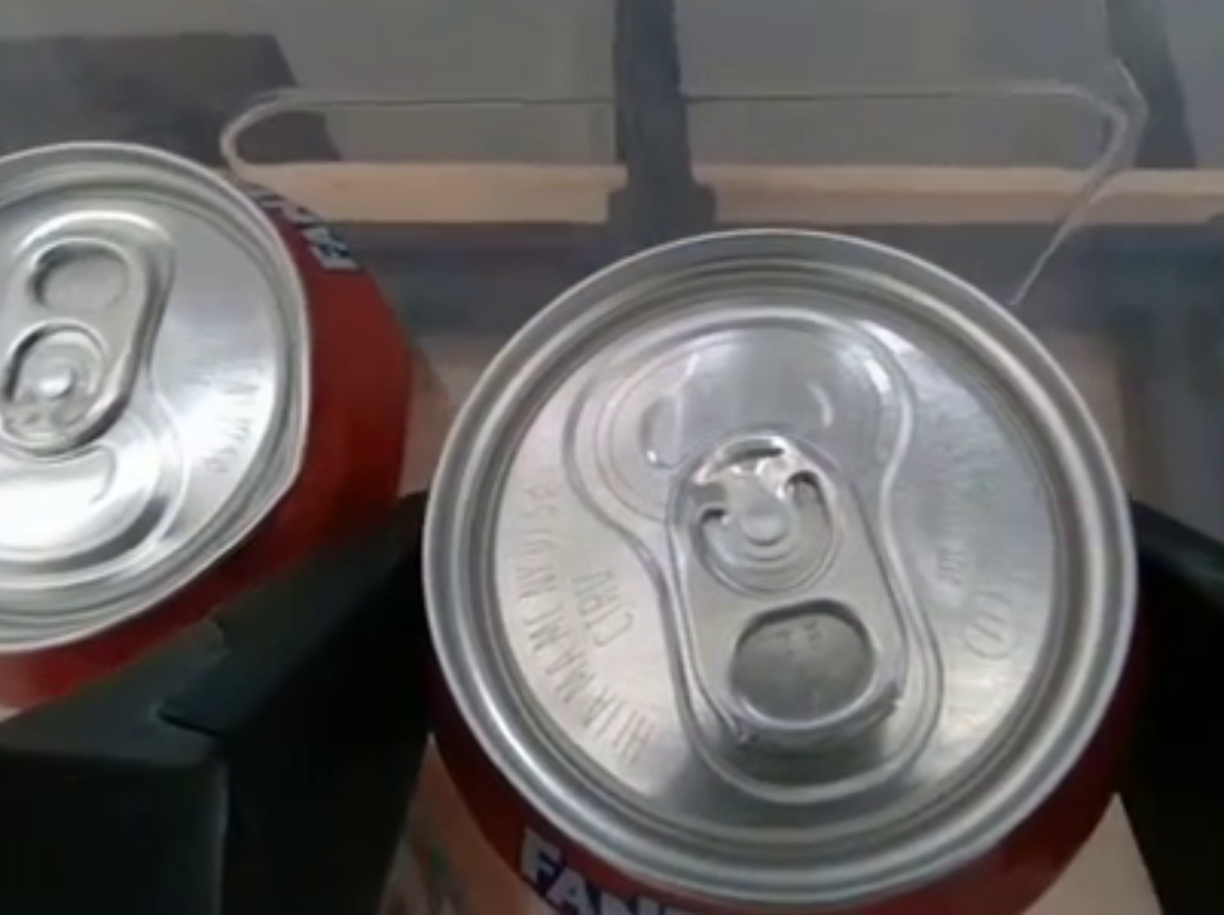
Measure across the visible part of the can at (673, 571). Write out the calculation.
Real span ≈ 5.5 cm
Edges: (425, 571), (1133, 571)
Apparent span = 1133 - 425 = 708 px
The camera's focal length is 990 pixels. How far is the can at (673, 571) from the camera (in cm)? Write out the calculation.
Depth = focal length × real span / apparent span = 990 × 5.5 / 708 = 7.7 cm
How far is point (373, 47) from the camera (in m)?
0.273
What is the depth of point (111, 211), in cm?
10.4
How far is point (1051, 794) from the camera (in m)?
0.070
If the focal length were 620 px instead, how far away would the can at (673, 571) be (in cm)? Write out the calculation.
Depth = focal length × real span / apparent span = 620 × 5.5 / 708 = 4.8 cm
